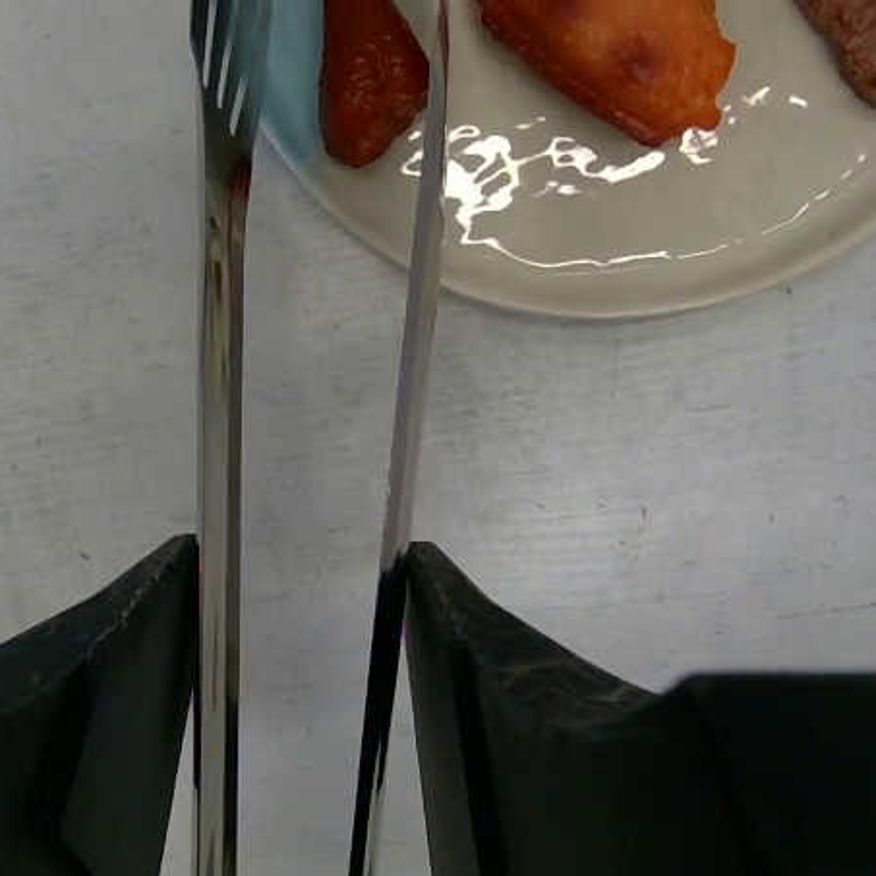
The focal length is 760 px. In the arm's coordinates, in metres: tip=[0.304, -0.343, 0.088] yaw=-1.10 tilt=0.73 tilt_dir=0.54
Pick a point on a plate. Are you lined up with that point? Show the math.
Plate: at (573, 221)
Spot straight below the gripper: (331, 488)
Gap right in the picture ≈ 0.064 m
Gap up in the picture ≈ 0.073 m
Picture right, in the arm's axes = (cos(yaw), sin(yaw)) = (cos(-1.10), sin(-1.10)) = (0.454, -0.891)
Picture up, in the arm's axes = (-sin(yaw), cos(yaw)) = (0.891, 0.454)
Move = gap right × picture right + gap up × picture up = 0.064 × (0.454, -0.891) + 0.073 × (0.891, 0.454) = (0.094, -0.024) m
Target = tip + move = (0.304, -0.343) + (0.094, -0.024) = (0.398, -0.367) m
Distance to move = √(0.094² + (-0.024)²) = 0.097 m
Lined up (within 0.02 m)? 0.097 ≥ 0.02, so no
